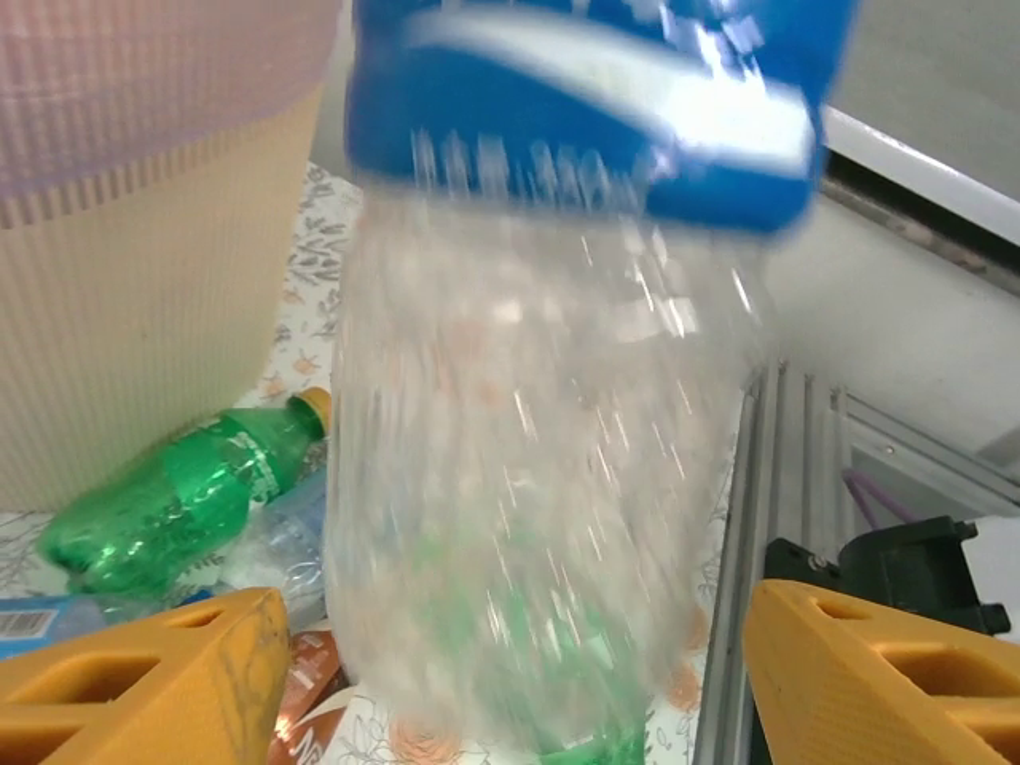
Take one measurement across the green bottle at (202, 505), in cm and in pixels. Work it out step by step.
Actual span: about 5.7 cm
Edge pixels: (167, 446), (225, 542)
Span in the image = sqrt((225 - 167)^2 + (542 - 446)^2) = 112 px
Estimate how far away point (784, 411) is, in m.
0.591
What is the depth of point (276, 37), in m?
0.220
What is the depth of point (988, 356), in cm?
62.5
